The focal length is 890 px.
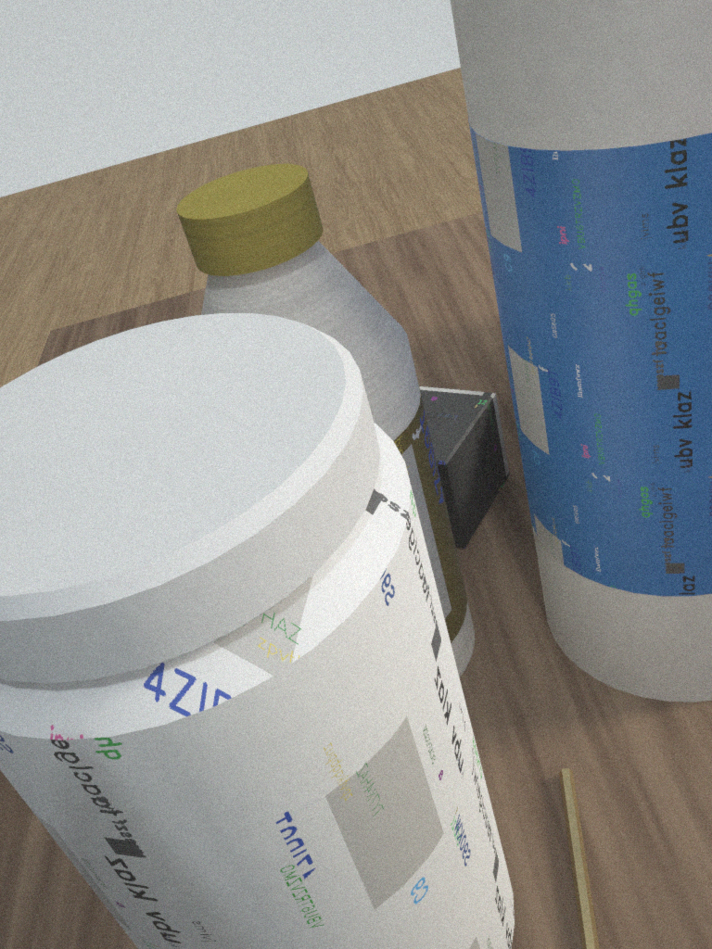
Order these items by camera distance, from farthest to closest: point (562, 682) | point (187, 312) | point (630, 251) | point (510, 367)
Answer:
point (187, 312) > point (562, 682) > point (510, 367) > point (630, 251)

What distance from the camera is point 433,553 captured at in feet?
0.78

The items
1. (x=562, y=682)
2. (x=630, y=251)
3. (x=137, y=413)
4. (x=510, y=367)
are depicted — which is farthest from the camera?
(x=562, y=682)

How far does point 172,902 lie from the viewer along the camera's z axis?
0.436 feet

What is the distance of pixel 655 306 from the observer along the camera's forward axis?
0.17 m

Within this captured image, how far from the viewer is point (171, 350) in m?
0.14

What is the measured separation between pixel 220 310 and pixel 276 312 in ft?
0.05

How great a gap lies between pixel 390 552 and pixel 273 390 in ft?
0.09

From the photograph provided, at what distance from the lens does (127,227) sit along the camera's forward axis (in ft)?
11.57

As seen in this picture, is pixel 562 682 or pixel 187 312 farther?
pixel 187 312

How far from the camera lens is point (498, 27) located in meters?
0.16

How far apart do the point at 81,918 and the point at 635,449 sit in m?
0.18

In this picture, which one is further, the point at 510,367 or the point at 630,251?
the point at 510,367

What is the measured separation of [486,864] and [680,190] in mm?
130

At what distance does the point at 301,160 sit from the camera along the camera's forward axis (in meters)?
3.69

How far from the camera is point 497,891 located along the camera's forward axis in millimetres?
181

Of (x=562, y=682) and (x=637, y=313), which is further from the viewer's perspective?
(x=562, y=682)

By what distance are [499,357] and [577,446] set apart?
20.7 centimetres

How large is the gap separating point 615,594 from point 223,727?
14.0 centimetres

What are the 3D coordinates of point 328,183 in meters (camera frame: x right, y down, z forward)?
(-0.103, -1.095, 3.372)

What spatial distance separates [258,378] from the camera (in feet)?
0.43

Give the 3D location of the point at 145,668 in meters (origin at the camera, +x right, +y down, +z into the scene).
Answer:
(-0.026, 0.024, 0.110)

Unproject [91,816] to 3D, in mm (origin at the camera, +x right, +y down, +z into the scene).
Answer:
(-36, 46, 122)
